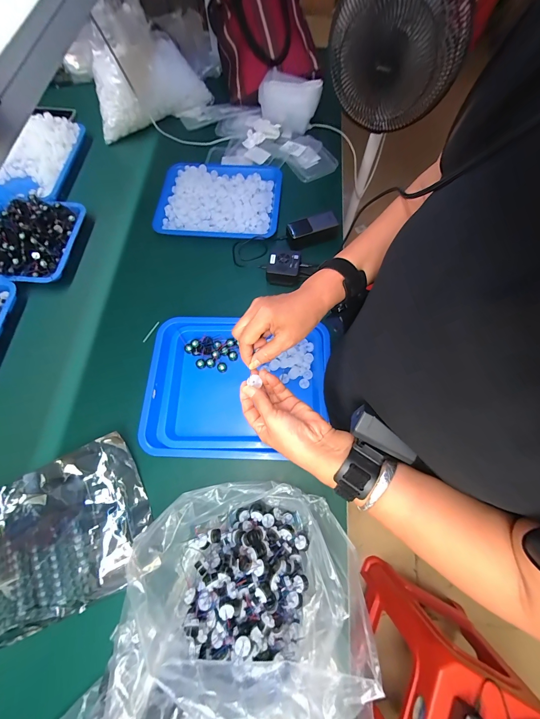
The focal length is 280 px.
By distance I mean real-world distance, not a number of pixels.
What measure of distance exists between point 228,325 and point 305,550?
45.7cm

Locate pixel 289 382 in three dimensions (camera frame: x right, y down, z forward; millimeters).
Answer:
(43, 50, 598)

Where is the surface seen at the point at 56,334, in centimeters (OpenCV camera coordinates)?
(-55.7, -6.4, 72.2)

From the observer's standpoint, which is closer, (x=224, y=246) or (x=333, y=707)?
(x=333, y=707)

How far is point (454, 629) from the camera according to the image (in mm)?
1032

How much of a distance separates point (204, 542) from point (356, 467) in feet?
1.135

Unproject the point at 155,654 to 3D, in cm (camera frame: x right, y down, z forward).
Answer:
(-16.2, 41.6, 39.1)

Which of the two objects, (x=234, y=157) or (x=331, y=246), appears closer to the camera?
(x=331, y=246)

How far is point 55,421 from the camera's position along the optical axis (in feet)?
2.418

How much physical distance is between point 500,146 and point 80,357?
35.66 inches

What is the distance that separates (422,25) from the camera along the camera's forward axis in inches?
23.17

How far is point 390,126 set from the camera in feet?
2.374

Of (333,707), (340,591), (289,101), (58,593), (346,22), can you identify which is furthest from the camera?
(289,101)

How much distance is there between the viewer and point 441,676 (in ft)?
2.137

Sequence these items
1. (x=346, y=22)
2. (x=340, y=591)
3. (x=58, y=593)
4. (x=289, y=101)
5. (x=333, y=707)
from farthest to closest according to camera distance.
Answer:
(x=289, y=101) → (x=346, y=22) → (x=58, y=593) → (x=340, y=591) → (x=333, y=707)

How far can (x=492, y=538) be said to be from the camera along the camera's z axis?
23.2 centimetres

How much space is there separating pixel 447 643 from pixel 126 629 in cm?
86.4

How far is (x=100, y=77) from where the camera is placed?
717mm

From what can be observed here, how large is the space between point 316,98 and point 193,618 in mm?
1217

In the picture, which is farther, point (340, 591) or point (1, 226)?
point (1, 226)

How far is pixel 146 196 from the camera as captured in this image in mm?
814

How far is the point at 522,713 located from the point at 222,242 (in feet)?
4.299

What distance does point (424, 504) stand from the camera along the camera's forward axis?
25.9 cm
